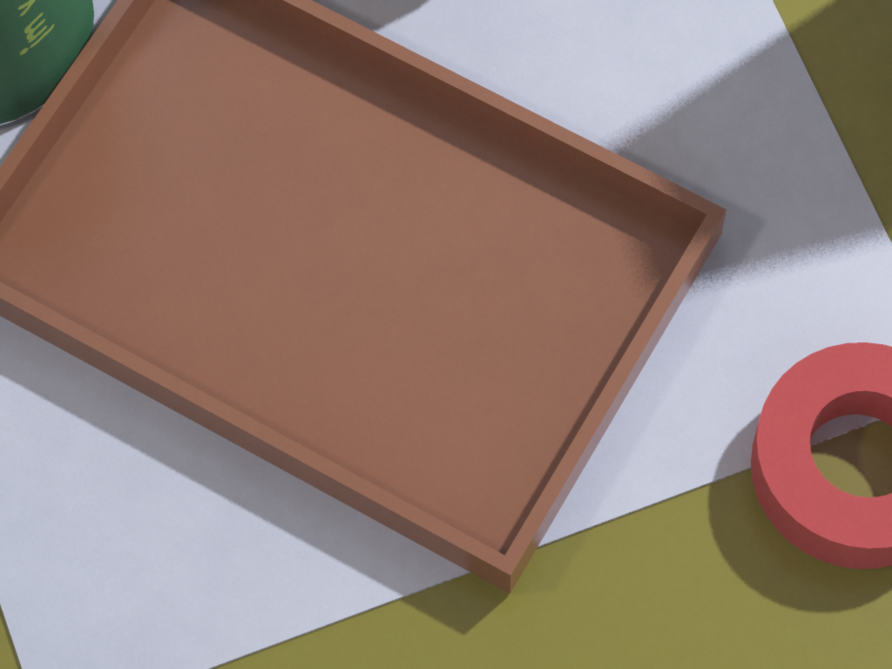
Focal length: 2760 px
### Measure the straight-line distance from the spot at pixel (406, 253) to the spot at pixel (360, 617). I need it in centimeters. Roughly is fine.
The distance from the spot at pixel (406, 253) to the spot at pixel (360, 617) is 11 cm.

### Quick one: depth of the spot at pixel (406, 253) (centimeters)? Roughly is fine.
Looking through the camera, the spot at pixel (406, 253) is about 82 cm away.

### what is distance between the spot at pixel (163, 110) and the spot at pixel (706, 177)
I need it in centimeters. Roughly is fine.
The distance separating the spot at pixel (163, 110) and the spot at pixel (706, 177) is roughly 17 cm.

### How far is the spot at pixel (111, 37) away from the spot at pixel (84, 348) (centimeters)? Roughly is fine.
Taking depth into account, the spot at pixel (111, 37) and the spot at pixel (84, 348) are 10 cm apart.

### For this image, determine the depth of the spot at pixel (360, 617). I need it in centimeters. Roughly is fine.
The spot at pixel (360, 617) lies at roughly 78 cm from the camera.

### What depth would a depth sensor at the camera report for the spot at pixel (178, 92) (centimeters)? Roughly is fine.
From where the picture was taken, the spot at pixel (178, 92) is about 84 cm away.

